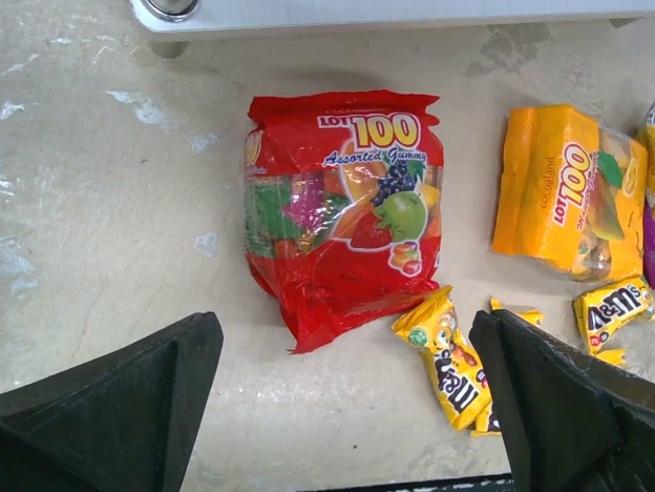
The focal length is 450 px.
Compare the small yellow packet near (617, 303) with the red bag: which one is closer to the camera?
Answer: the red bag
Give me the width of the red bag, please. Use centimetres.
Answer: 12.8 cm
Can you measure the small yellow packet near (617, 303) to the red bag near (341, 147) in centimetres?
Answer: 35.9 cm
